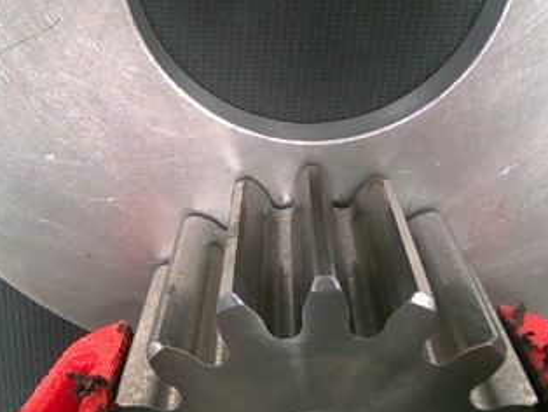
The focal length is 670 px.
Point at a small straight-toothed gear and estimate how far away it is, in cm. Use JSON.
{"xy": [323, 384], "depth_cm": 7.3}
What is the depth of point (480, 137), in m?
0.094
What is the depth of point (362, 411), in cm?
7.4
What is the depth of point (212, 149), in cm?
9.5
